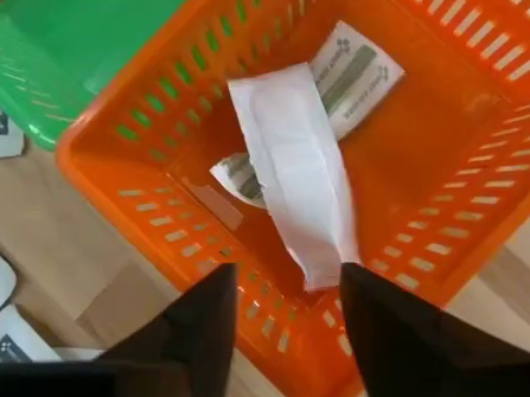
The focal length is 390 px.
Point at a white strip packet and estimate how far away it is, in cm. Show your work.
Location: (293, 170)
Endpoints: (263, 190), (342, 162)
Span in the image = √((342 - 263)² + (190 - 162)²) = 84 px
Real span ≈ 3.3 cm
Depth = focal length × real span / span in the image = 390 × 3.3 / 84 = 15.3 cm
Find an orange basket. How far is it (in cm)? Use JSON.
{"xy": [487, 152], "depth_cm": 14.8}
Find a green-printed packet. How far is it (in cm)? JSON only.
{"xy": [352, 75], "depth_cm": 16.0}
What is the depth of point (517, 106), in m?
0.154
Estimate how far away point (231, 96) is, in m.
0.147
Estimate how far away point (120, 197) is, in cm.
11.9
